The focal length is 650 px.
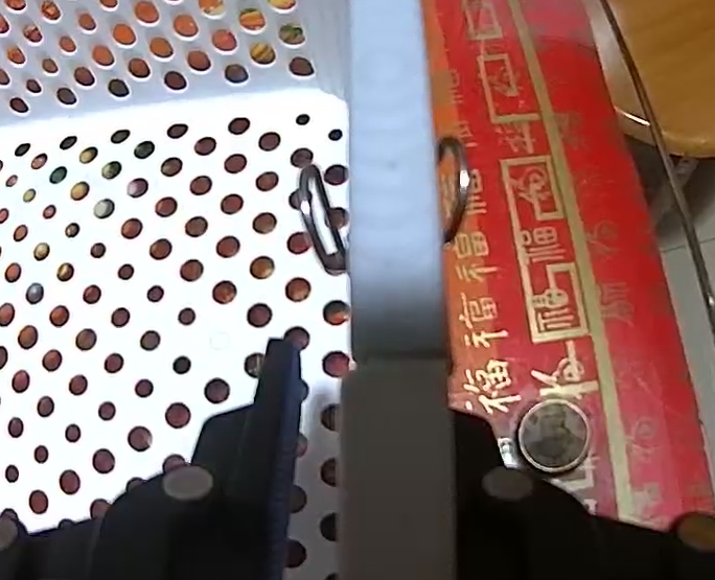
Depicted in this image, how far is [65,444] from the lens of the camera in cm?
18.4

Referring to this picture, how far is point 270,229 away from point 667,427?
0.14 metres

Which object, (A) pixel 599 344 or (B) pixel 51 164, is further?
(B) pixel 51 164

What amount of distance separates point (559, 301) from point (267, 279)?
0.09 meters

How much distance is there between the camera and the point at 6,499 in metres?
0.18

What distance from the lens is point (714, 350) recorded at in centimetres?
18.4

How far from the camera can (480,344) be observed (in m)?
0.19

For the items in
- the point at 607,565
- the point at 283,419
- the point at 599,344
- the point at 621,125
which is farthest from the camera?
the point at 621,125

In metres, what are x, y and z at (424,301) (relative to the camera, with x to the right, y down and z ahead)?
(0.007, 0.001, 0.065)

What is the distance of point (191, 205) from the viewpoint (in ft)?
0.69

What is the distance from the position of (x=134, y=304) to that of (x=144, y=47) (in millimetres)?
87

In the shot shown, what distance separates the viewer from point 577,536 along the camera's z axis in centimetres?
7.5

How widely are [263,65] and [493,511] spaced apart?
172 mm

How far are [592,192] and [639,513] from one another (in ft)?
0.35

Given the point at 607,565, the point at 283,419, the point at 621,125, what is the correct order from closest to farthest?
1. the point at 607,565
2. the point at 283,419
3. the point at 621,125

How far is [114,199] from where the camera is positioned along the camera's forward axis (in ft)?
0.70

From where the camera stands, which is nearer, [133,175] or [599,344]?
[599,344]

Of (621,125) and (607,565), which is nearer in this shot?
(607,565)

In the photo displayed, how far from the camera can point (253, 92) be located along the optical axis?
0.22 metres

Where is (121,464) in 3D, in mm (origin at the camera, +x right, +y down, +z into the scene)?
(-70, 54, 180)

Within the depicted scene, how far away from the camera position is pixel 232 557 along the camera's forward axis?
76mm

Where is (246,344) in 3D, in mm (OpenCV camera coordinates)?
(-33, 17, 190)
